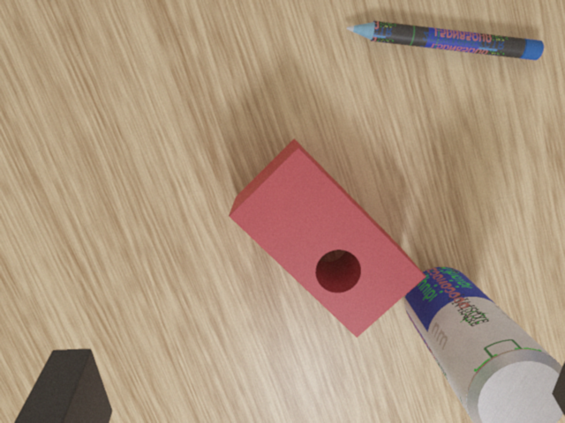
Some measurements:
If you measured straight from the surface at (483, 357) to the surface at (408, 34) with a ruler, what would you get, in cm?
Roughly 20.4 cm
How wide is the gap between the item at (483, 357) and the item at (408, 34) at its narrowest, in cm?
Roughly 15.2 cm
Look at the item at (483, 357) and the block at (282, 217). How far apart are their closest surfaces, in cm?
Roughly 2.2 cm
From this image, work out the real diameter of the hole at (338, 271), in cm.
Roughly 2.9 cm
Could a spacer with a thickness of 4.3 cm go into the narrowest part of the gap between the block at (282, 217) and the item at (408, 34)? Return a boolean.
True
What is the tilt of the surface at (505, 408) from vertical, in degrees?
Roughly 90 degrees
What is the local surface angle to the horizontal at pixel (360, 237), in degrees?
Roughly 0 degrees
